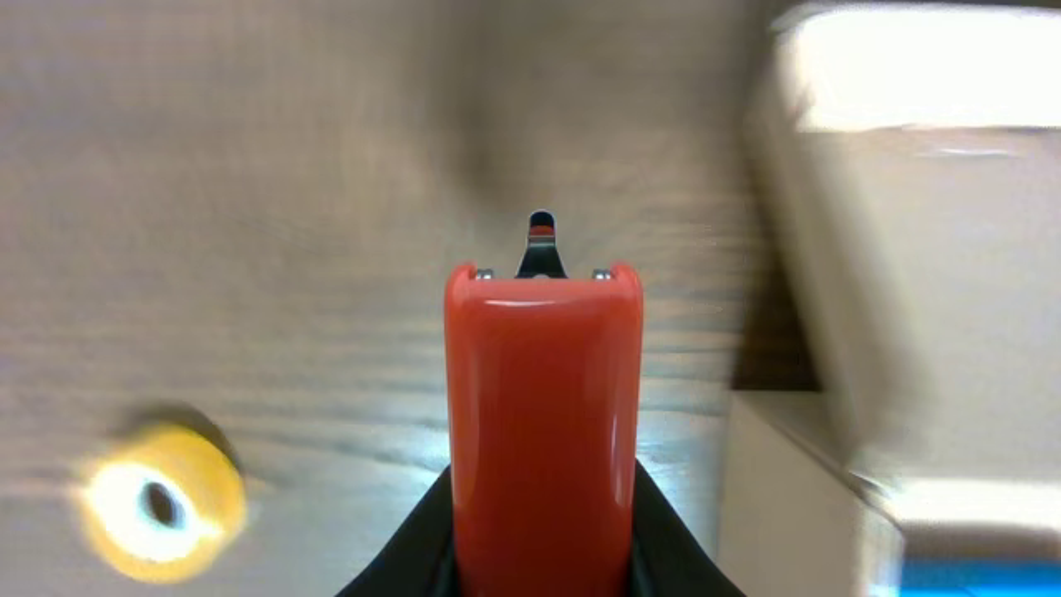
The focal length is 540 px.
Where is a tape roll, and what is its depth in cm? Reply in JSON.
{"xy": [163, 498], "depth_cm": 22.3}
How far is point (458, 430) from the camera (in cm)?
6.9
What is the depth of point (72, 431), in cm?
22.1
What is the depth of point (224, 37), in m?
0.203
